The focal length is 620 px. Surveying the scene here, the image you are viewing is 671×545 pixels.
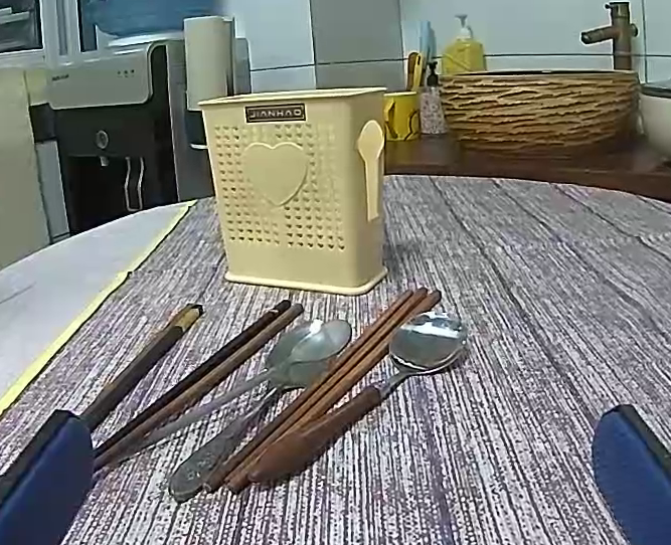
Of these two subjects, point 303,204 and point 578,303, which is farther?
point 303,204

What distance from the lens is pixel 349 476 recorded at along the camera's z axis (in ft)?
0.876

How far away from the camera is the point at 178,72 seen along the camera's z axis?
1.030 m

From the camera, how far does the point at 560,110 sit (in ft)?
3.024

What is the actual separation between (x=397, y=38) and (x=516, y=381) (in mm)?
1251

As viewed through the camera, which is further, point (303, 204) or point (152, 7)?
point (152, 7)

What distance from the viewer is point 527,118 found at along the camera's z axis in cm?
94.5

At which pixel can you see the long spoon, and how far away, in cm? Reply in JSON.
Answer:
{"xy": [271, 392], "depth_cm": 34.1}

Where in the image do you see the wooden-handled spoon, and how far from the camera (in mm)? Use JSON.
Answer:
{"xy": [391, 372], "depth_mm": 359}

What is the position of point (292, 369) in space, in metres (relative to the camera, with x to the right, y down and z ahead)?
(-0.024, 0.055, 0.347)

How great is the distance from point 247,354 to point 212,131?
196 millimetres

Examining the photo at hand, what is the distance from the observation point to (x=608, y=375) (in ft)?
1.065

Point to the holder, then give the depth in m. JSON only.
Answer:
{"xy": [296, 191], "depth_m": 0.470}

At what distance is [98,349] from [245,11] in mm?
965

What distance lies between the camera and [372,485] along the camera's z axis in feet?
0.853

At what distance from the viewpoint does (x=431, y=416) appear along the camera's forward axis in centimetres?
30.8

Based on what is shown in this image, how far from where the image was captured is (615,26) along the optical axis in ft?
3.597

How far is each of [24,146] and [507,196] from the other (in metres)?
0.941

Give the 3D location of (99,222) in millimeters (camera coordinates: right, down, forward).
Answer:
(-486, -98, 1207)

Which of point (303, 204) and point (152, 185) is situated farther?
point (152, 185)
